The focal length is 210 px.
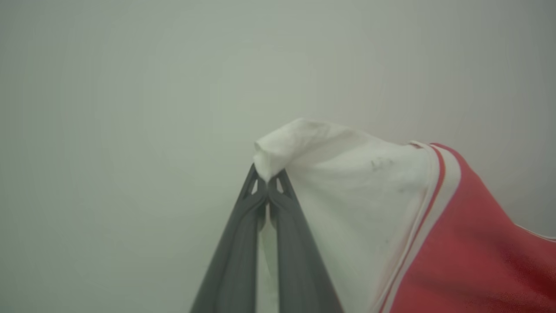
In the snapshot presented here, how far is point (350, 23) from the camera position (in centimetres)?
26.4

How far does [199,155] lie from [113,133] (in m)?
0.103

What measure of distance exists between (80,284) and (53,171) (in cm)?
17.1

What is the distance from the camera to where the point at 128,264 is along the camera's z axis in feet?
0.911

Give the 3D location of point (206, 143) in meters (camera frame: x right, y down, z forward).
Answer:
(-0.080, -0.008, 0.245)

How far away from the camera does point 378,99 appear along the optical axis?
240 mm

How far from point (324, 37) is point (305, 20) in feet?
0.122

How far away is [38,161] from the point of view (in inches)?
9.69

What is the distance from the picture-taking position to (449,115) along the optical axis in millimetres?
249

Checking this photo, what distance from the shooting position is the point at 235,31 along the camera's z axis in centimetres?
25.7

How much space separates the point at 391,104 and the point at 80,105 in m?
0.356

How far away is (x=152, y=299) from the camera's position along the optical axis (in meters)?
0.290

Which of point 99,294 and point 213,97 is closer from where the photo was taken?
point 213,97

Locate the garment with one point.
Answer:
(468, 251)

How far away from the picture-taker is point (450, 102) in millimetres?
251

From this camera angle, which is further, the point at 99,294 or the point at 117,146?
the point at 99,294

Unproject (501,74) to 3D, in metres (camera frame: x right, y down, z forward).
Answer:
(0.315, -0.106, 0.277)
